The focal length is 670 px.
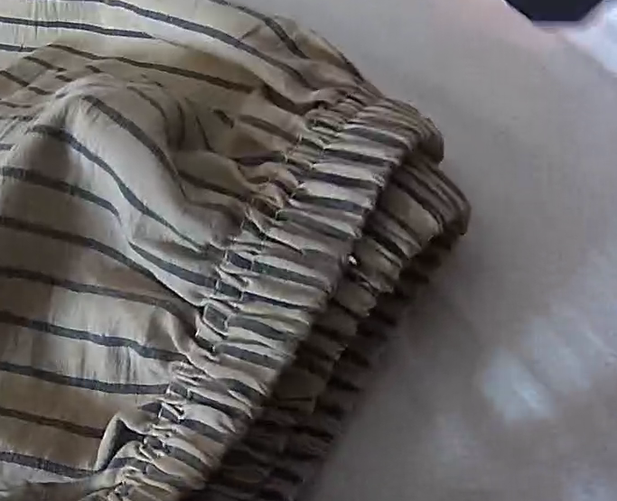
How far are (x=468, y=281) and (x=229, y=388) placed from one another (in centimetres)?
7.0

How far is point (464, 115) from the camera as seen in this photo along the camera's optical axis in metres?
0.193

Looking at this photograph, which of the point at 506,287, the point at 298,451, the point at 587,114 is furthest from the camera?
the point at 587,114

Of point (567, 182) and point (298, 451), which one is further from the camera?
point (567, 182)

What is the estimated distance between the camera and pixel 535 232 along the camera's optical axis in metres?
0.171

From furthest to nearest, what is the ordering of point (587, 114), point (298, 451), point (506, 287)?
point (587, 114) > point (506, 287) > point (298, 451)

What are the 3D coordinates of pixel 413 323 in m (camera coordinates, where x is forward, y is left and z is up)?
(0.164, -0.026, -0.017)

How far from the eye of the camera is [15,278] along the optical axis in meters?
0.148

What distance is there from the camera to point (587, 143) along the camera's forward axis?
0.183m

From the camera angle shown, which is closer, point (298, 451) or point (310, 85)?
point (298, 451)

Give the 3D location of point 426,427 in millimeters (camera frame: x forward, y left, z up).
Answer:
(150, -28, -39)

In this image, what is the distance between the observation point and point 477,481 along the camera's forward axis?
0.142 meters

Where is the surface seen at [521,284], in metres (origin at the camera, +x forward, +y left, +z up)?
(0.165, -0.054, -0.007)

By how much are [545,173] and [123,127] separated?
0.112 meters

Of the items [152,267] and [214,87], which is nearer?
[152,267]

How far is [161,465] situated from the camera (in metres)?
0.126

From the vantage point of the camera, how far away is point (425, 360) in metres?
0.159

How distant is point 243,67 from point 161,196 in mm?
57

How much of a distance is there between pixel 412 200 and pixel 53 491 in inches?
4.05

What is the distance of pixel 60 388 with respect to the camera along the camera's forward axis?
139 millimetres

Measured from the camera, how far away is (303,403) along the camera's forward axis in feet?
0.456

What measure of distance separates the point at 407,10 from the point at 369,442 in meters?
0.144

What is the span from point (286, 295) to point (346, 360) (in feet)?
0.089
